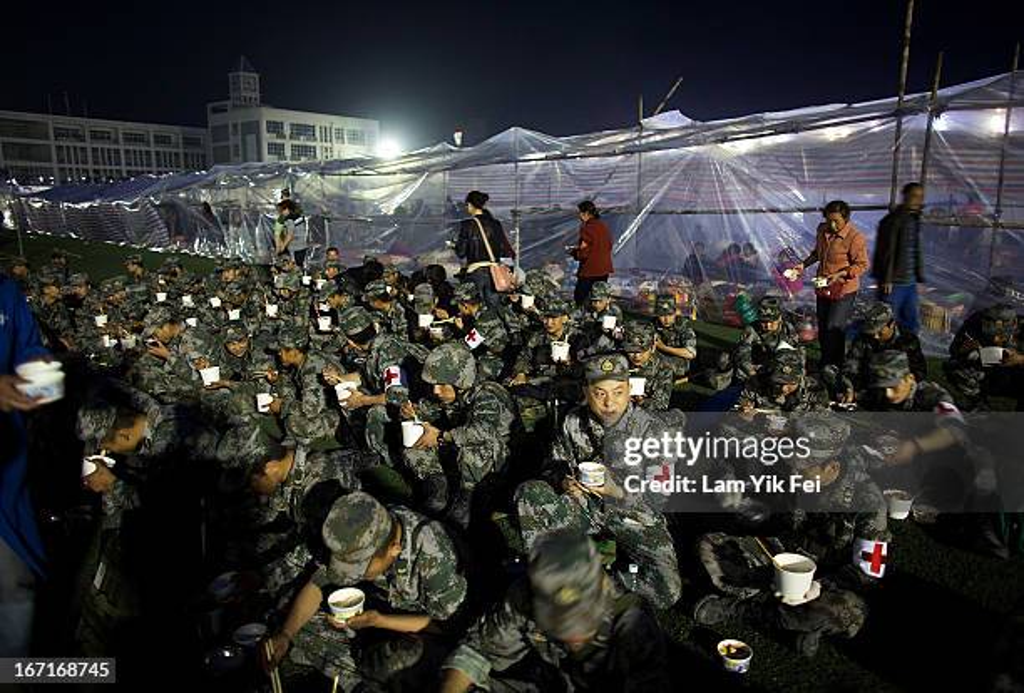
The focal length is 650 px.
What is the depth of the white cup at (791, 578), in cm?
342.2
